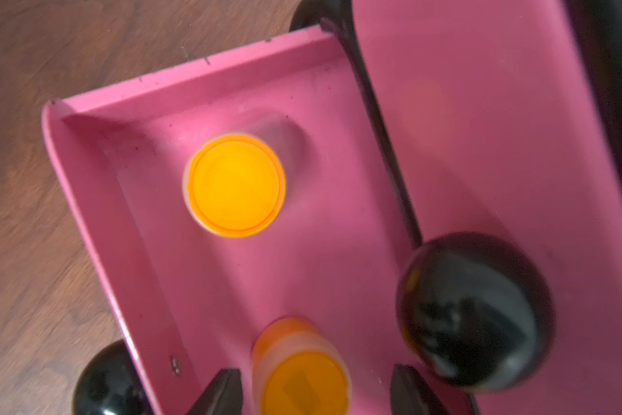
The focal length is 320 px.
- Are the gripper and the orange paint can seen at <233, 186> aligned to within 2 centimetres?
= No
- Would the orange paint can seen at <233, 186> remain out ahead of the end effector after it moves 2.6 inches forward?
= No
